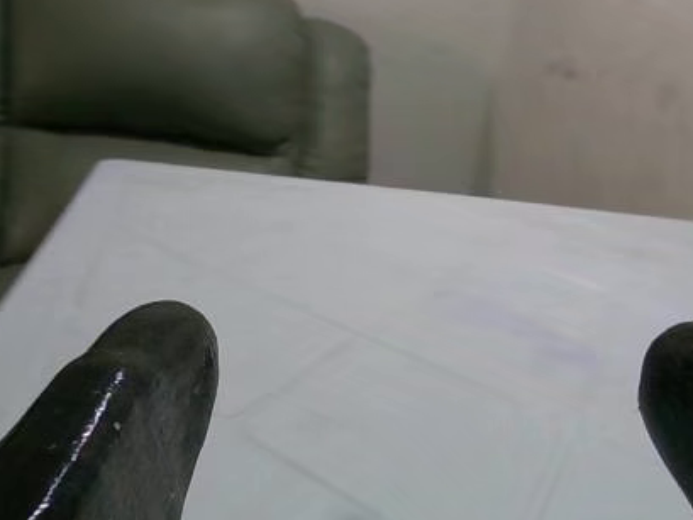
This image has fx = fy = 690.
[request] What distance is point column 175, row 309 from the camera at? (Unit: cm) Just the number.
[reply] 10.0
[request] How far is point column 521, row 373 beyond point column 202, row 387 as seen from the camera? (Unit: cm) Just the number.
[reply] 24.7
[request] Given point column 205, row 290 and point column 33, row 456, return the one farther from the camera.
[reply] point column 205, row 290
